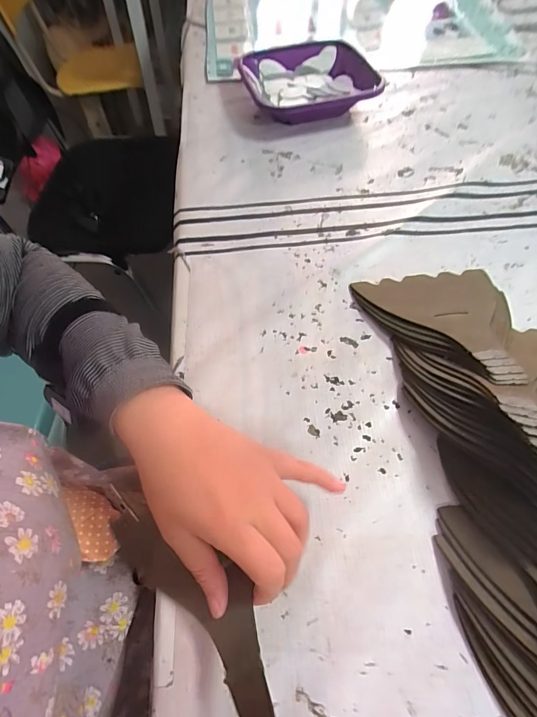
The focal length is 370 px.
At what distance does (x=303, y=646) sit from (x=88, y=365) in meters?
0.241

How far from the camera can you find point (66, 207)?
911 millimetres

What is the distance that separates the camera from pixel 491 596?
0.802 feet

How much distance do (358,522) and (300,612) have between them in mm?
76

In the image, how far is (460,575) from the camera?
0.258 metres

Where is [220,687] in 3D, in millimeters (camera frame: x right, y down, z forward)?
(-31, 213, 218)

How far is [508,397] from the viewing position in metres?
0.282

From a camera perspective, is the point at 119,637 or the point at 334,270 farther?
the point at 334,270

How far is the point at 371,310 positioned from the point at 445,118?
1.367 ft

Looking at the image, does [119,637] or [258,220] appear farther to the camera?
[258,220]

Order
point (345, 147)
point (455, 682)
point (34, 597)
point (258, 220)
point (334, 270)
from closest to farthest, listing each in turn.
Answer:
point (34, 597) < point (455, 682) < point (334, 270) < point (258, 220) < point (345, 147)

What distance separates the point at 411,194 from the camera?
50.7 cm

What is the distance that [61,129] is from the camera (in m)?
1.120

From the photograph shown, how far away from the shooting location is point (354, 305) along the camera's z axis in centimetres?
40.0

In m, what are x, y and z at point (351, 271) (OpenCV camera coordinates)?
(0.088, -0.092, 0.426)

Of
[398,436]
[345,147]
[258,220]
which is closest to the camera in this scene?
[398,436]

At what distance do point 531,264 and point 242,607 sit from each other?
1.487 ft

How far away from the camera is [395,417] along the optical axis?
1.085ft

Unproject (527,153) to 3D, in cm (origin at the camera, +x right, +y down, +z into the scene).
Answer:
(34.2, -27.1, 56.1)

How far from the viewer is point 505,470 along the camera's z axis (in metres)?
0.269

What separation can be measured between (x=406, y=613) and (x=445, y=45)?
3.082ft

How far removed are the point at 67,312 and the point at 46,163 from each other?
182.7cm

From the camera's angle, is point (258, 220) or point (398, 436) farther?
point (258, 220)
